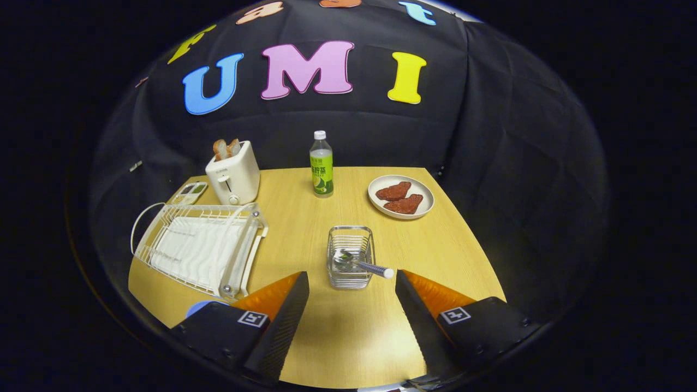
How far does the camera sit from the green-labelled bottle?
44.4 centimeters
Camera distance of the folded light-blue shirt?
not in this picture
Can you tell how far the cream plate is from the camera?
49.9 centimeters
